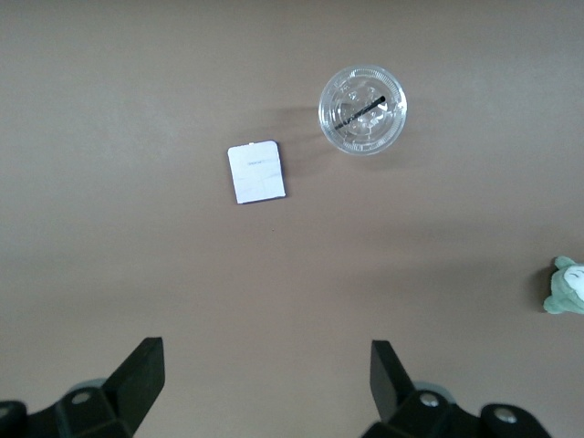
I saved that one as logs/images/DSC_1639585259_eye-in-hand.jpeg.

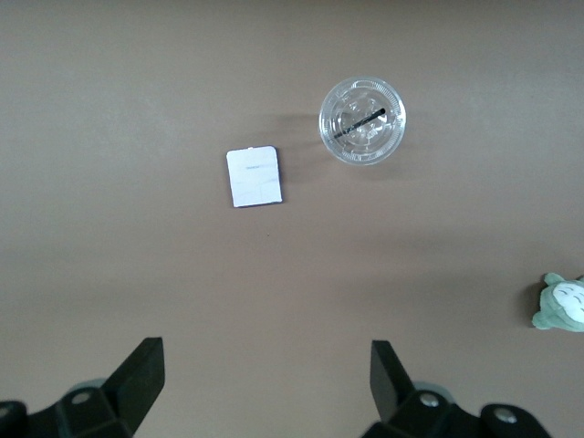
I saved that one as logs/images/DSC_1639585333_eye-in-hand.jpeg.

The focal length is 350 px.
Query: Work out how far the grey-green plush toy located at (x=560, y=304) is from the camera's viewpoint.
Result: about 0.526 meters
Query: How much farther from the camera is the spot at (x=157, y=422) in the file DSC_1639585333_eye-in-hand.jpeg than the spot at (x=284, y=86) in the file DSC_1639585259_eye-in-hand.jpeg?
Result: 0.089 meters
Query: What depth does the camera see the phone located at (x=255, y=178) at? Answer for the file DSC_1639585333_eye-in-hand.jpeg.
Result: about 0.535 meters
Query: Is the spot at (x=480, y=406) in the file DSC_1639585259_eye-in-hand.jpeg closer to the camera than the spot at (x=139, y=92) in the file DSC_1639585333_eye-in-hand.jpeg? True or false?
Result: false
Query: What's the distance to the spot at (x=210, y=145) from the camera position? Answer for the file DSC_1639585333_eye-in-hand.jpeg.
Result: about 0.535 meters
